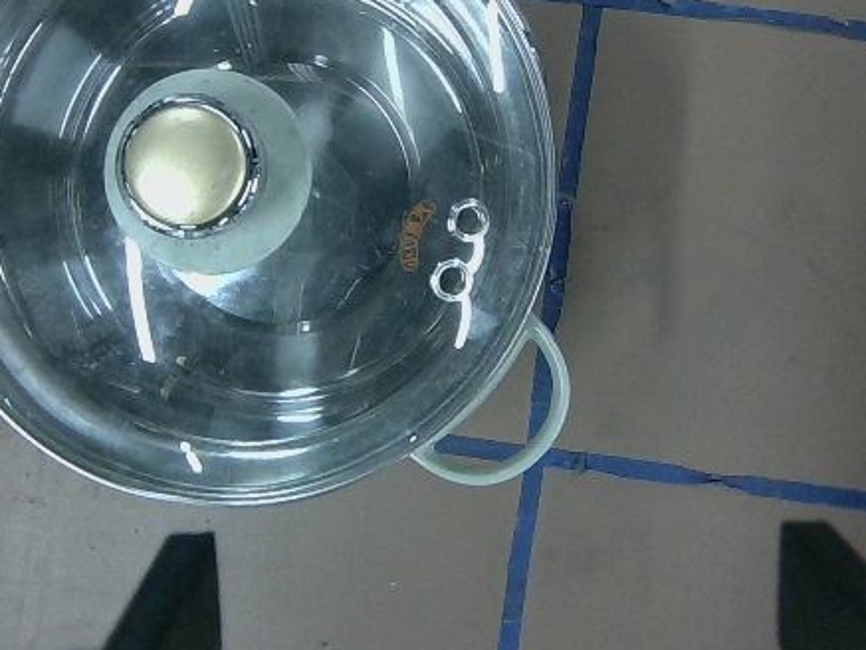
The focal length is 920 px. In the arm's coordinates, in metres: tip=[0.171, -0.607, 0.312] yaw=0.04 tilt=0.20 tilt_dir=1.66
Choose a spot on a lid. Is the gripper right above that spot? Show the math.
Lid: at (232, 145)
Spot straight below the gripper: (467, 422)
Offset right in the picture ≈ -0.070 m
Offset up in the picture ≈ 0.093 m
Picture right, in the arm's axes = (cos(yaw), sin(yaw)) = (cos(0.04), sin(0.04)) = (0.999, 0.040)
Picture up, in the arm's axes = (-sin(yaw), cos(yaw)) = (-0.040, 0.999)
Move = offset right * picture right + offset up * picture up = -0.070 * (0.999, 0.040) + 0.093 * (-0.040, 0.999) = (-0.074, 0.090) m
New position = tip + move = (0.171, -0.607) + (-0.074, 0.090) = (0.097, -0.517) m
Length of the move = sqrt((-0.074)^2 + 0.090^2) = 0.117 m
Lined up (within 0.02 m)? 0.117 >= 0.02, so no
